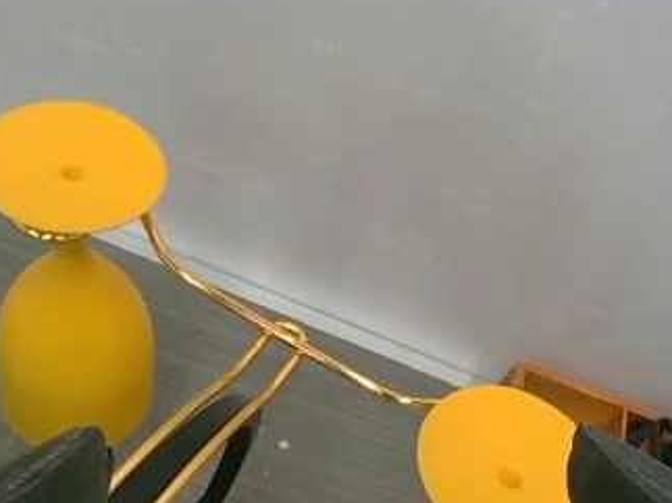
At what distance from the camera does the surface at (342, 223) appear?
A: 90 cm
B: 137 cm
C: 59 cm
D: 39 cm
C: 59 cm
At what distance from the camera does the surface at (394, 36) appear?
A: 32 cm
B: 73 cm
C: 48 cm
C: 48 cm
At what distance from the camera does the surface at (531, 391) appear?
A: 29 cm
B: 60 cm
B: 60 cm
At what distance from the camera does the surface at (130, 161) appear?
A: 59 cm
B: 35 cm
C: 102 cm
B: 35 cm
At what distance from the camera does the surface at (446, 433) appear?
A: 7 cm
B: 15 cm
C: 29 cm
C: 29 cm
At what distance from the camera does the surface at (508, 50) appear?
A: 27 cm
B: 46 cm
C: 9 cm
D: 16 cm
B: 46 cm
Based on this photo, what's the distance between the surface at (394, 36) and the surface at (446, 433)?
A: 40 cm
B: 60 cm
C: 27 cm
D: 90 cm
C: 27 cm
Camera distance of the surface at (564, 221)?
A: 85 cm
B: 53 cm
B: 53 cm
